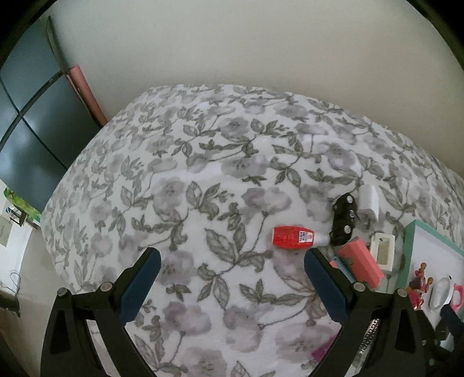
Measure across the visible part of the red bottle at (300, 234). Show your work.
Actual span ≈ 2.6 cm
Opposite edges: (300, 248), (301, 226)
Span in pixels = √((301 − 300)² + (248 − 226)²) = 22 px
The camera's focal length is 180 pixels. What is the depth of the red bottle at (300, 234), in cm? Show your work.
Distance = focal length × actual span ÷ span in pixels = 180 × 2.6 ÷ 22 = 21.3 cm
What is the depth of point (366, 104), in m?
0.310
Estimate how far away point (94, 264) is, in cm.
23.7
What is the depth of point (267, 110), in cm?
35.9
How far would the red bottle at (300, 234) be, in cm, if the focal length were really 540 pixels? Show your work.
Distance = focal length × actual span ÷ span in pixels = 540 × 2.6 ÷ 22 = 63.8 cm
